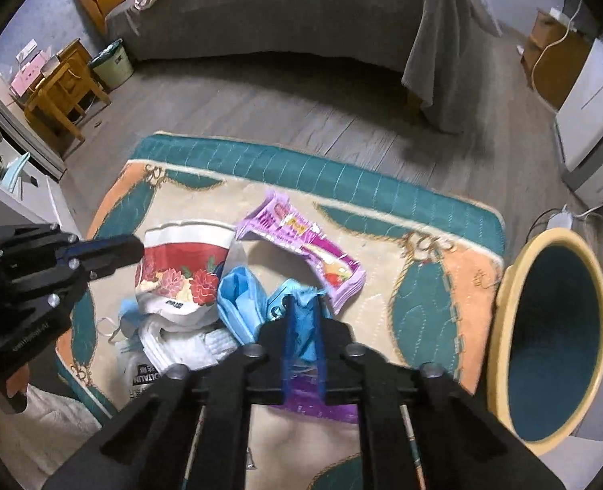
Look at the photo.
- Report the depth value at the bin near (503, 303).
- 156 millimeters
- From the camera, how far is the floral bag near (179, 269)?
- 163 millimeters
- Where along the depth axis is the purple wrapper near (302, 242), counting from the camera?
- 203 millimeters
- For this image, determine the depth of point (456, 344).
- 170 millimeters
